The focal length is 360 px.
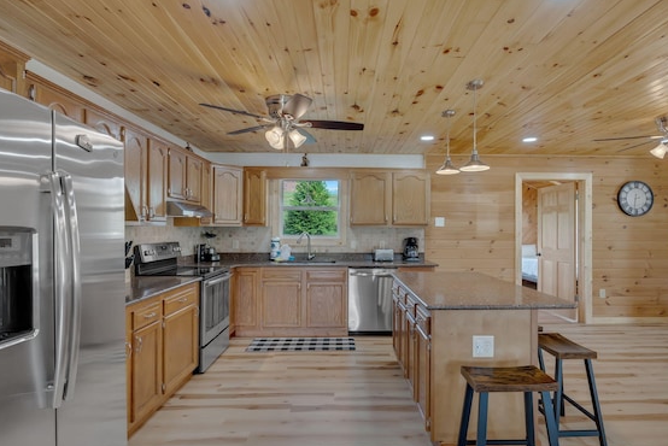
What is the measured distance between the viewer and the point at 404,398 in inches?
110

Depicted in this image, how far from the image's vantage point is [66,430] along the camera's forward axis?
56.6 inches

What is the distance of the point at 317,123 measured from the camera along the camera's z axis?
2725 mm

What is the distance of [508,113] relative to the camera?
132 inches

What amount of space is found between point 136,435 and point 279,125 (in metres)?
2.32

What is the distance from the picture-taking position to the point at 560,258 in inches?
212

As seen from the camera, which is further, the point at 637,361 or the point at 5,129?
the point at 637,361

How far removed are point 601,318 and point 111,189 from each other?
5.92m

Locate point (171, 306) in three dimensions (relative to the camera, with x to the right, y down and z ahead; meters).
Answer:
(-1.23, 0.64, 2.82)

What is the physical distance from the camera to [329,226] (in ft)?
17.0

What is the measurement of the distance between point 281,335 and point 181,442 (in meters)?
2.20

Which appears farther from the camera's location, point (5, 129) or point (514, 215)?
point (514, 215)

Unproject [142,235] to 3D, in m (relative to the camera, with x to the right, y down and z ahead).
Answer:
(-1.90, 0.13, 3.74)

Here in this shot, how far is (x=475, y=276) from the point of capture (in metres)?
3.22

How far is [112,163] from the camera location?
69.1 inches

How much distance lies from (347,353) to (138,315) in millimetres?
2195

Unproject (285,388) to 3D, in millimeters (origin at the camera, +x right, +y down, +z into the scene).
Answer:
(-402, 1390, 3006)

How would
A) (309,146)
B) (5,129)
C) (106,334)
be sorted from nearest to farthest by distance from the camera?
(5,129) → (106,334) → (309,146)

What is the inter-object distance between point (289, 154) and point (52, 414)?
4.24 metres

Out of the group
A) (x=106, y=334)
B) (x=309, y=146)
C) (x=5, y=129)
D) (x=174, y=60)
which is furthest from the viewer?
(x=309, y=146)

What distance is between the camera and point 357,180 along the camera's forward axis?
4.87 m

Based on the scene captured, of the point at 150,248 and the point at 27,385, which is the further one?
the point at 150,248

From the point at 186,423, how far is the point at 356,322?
2.37 m
